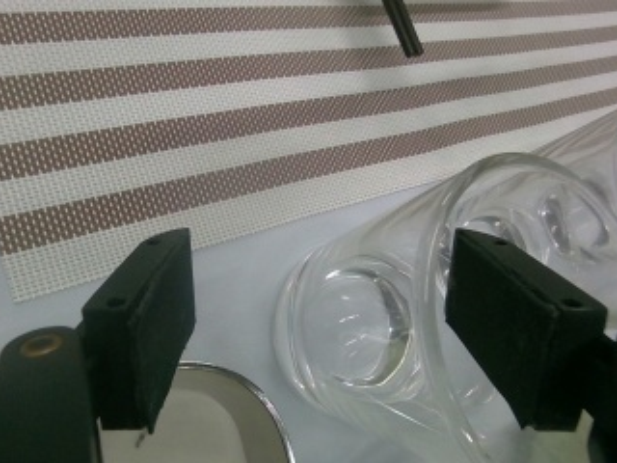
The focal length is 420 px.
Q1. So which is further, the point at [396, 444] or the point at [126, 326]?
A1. The point at [396, 444]

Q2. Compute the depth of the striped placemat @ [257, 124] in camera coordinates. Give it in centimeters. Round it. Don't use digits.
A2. Sixteen centimetres

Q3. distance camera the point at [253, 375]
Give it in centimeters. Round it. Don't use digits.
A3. Fourteen centimetres

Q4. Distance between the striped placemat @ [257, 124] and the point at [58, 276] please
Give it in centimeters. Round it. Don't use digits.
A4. Nine centimetres

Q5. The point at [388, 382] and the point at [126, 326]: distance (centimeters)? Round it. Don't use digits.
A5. Twelve centimetres

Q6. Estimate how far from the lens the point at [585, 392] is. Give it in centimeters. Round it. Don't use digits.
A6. Seven centimetres

